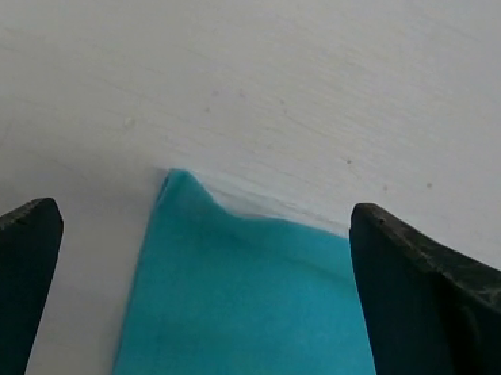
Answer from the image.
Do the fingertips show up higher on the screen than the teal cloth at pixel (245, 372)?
yes

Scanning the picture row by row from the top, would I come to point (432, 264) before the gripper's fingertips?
no

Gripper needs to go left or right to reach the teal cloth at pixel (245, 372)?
right

